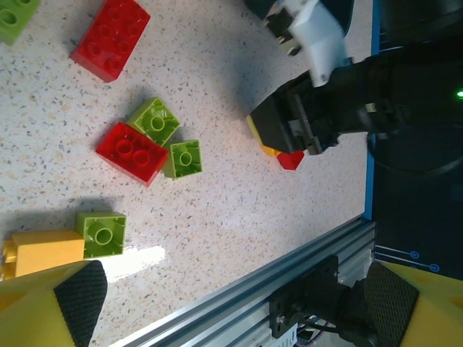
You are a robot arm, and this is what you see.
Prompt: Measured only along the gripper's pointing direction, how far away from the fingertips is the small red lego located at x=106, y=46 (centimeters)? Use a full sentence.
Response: The approach depth from the fingertips to the small red lego located at x=106, y=46 is about 15.8cm.

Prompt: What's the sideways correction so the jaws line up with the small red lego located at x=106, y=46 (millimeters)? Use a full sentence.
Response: I need to move sideways to line up with the small red lego located at x=106, y=46, and the move is 97mm to the left.

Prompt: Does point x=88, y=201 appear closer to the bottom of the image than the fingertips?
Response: No.

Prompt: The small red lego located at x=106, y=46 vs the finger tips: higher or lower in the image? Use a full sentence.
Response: In the image, the small red lego located at x=106, y=46 appears higher than the finger tips.

